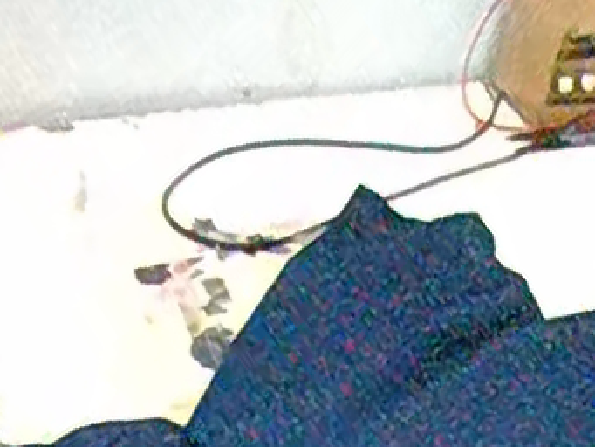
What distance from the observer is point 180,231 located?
62.7 centimetres

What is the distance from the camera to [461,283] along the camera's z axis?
543mm

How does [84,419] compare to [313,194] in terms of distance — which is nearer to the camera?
[84,419]

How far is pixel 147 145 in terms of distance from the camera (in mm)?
694

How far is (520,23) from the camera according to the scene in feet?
2.480

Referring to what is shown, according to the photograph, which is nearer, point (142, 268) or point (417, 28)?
point (142, 268)

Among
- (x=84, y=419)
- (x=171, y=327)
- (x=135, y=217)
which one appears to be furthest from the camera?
(x=135, y=217)

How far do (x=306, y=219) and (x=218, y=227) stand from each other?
51 millimetres

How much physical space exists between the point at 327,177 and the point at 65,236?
0.528 feet

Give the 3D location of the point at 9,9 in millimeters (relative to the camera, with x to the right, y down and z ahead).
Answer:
(-157, -117, 613)

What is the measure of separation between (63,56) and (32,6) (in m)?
0.067

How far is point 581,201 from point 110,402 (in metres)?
0.322

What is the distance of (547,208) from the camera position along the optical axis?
2.149ft

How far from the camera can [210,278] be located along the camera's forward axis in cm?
59.4

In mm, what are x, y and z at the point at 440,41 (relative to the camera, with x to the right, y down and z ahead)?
(105, -134, 803)

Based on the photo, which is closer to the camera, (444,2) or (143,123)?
(143,123)

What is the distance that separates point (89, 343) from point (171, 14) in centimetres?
25.8

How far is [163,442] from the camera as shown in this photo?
46.9 cm

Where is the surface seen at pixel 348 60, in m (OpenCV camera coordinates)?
(0.037, -0.118, 0.794)

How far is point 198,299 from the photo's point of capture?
582 millimetres

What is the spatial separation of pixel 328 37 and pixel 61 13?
203 mm

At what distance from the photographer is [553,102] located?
2.416 feet

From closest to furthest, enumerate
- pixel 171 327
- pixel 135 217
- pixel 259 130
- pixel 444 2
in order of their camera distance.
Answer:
pixel 171 327
pixel 135 217
pixel 259 130
pixel 444 2
